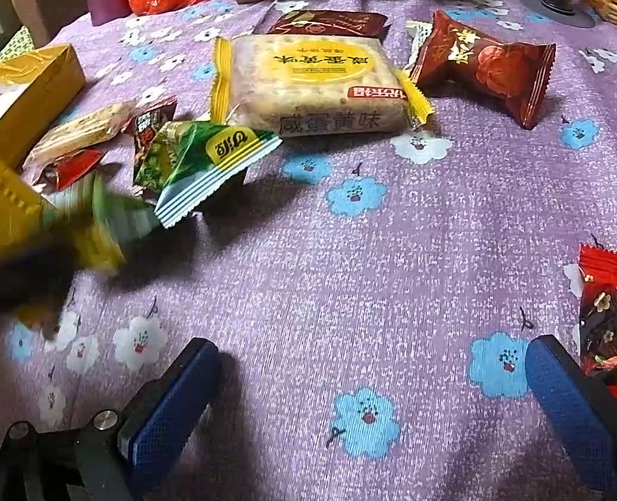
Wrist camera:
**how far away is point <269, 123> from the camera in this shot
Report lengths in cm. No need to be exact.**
15 centimetres

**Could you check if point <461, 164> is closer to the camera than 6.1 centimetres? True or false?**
false

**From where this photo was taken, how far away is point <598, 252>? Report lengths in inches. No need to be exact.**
4 inches

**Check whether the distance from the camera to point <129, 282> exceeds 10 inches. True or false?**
false

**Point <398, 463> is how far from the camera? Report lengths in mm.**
93 millimetres

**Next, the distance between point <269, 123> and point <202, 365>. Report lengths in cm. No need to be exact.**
10 centimetres

